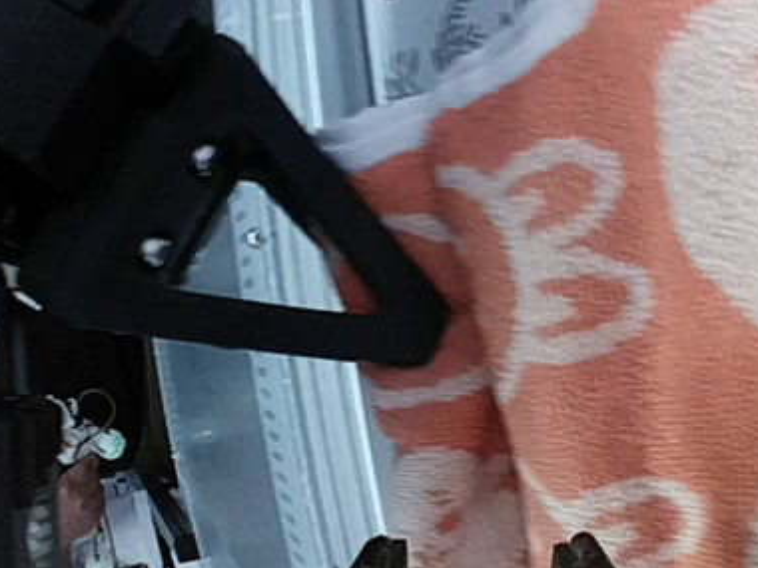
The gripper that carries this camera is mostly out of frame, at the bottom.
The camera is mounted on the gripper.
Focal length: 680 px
Prompt: Would you need to slide right to line up with the towel at pixel (753, 214)?
Response: Yep.

Prompt: How deep is the towel at pixel (753, 214) relative to the fingertips, in the gripper's pointing direction? Reply in plain English.
Response: Approx. 1.9 centimetres.

Prompt: How big a vertical shift, in the gripper frame, aims the gripper at the towel at pixel (753, 214)? Reply in plain English.
Response: Moving 4.9 centimetres up aligns it.

